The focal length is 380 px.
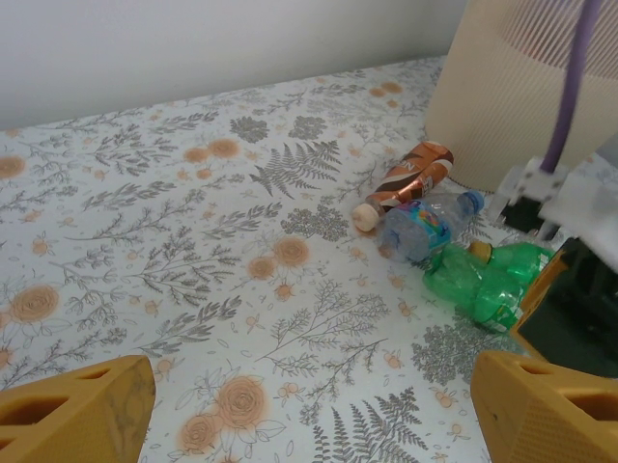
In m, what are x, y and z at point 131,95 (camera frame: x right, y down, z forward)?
(-0.274, -0.215, 0.598)

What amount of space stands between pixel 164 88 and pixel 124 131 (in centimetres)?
13.3

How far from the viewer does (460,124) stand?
1.708 ft

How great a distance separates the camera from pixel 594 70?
0.40m

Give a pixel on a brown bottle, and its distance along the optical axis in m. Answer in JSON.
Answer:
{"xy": [410, 177], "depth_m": 0.479}

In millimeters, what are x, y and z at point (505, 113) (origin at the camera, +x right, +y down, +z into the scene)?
(246, -145, 461)

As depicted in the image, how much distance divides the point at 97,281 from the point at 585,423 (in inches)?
16.42

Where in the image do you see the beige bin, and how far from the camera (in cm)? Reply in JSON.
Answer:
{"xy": [502, 107], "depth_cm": 45.9}

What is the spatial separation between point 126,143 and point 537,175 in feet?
1.59

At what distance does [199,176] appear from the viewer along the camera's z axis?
49.8 centimetres

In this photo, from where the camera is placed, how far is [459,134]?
20.78 inches

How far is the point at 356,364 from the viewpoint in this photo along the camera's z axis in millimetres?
376

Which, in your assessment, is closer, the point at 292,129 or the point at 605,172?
the point at 292,129

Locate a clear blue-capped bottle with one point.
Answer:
[420, 222]

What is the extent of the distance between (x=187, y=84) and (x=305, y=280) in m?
0.41

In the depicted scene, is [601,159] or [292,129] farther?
[601,159]

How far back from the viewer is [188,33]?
572mm

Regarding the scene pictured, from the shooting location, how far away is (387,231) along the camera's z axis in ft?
1.47

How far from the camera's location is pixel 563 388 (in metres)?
0.07

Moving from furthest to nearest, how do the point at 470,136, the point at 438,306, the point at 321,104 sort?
the point at 321,104 → the point at 470,136 → the point at 438,306

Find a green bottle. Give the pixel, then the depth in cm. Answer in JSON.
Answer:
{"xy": [478, 284], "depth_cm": 39.1}
